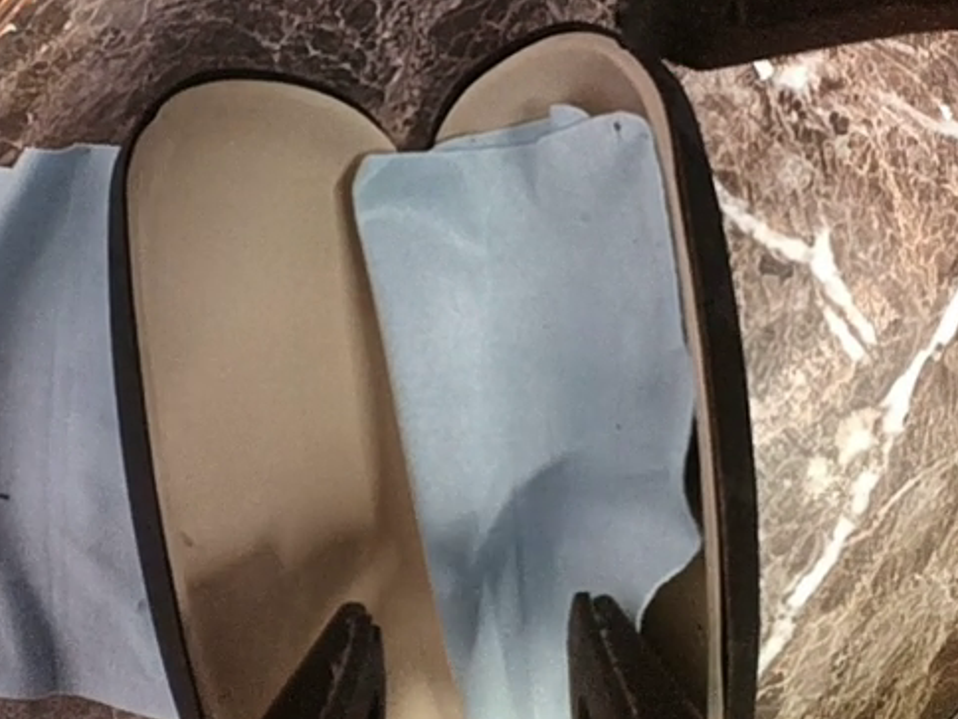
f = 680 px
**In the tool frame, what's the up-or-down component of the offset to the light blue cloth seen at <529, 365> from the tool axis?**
You need 2.4 cm up.

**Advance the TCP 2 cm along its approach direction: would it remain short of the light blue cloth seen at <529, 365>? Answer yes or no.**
Yes

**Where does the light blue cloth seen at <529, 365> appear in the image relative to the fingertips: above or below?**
In the image, the light blue cloth seen at <529, 365> is above the fingertips.

